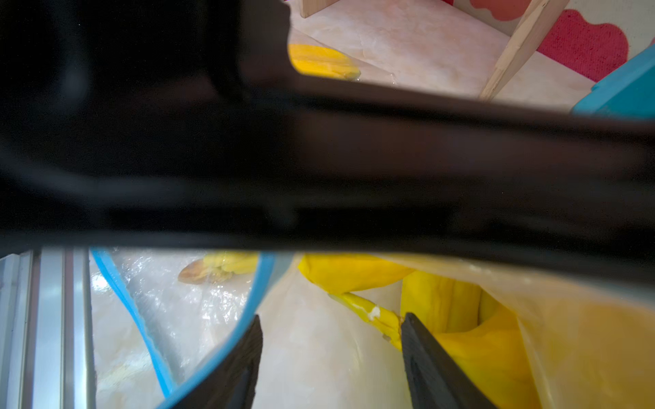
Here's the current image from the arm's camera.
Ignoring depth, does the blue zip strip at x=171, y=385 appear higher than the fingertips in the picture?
No
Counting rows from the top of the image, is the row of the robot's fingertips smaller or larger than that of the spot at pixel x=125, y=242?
Larger
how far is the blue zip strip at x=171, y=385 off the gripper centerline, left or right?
Left by 12.6 cm
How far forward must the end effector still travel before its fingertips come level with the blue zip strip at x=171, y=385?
3.7 cm
